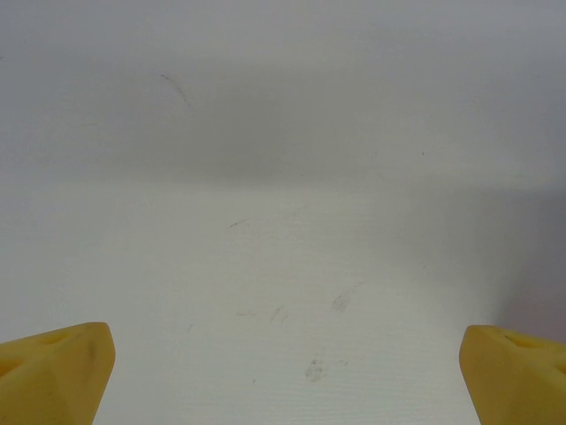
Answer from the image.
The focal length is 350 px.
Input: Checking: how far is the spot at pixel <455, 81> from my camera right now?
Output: 31.1 cm
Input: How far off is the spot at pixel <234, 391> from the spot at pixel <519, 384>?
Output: 21.6 cm
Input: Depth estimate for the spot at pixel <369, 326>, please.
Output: 26.2 cm
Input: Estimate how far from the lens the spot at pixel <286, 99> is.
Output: 29.9 cm
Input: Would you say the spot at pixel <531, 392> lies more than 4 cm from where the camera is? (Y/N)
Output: Y
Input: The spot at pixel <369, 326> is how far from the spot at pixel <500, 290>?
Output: 11.0 cm
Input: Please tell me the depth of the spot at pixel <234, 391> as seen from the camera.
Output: 24.8 cm
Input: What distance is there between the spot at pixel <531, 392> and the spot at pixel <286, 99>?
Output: 27.1 cm
